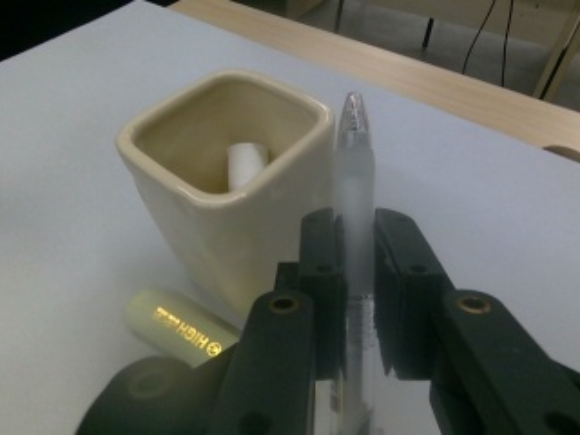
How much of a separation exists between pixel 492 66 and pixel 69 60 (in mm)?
1616

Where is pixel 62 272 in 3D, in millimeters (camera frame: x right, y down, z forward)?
(-149, 36, 269)

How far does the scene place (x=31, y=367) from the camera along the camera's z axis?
230 mm

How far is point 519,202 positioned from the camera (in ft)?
0.901

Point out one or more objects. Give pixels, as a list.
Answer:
- clear pen (352, 194)

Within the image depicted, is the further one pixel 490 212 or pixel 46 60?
pixel 46 60

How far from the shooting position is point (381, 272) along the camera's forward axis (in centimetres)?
8.5

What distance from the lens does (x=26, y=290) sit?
262 millimetres

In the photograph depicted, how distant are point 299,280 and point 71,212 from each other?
0.910 feet

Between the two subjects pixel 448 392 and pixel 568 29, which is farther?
pixel 568 29

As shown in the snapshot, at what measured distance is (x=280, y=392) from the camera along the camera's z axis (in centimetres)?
5.1

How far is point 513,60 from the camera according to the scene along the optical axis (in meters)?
1.582

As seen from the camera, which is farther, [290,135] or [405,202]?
[405,202]

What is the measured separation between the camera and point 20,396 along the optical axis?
0.220 metres

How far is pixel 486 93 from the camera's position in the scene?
15.67 inches

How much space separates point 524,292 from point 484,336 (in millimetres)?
208

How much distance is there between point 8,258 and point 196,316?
0.151 meters

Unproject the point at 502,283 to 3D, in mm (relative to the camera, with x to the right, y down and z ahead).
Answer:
(133, 41, 236)
